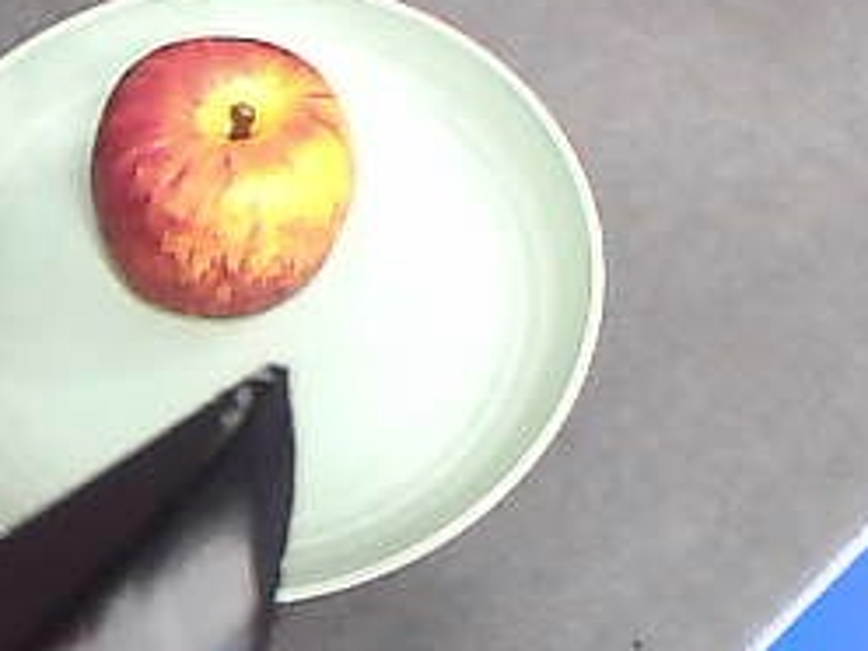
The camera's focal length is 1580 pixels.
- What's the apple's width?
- ~70 millimetres.
